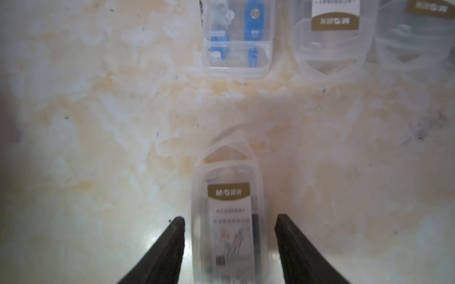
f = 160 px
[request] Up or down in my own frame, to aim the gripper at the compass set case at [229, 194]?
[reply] up
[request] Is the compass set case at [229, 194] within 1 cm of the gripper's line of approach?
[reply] no
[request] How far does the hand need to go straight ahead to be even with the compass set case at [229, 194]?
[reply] 0.6 cm
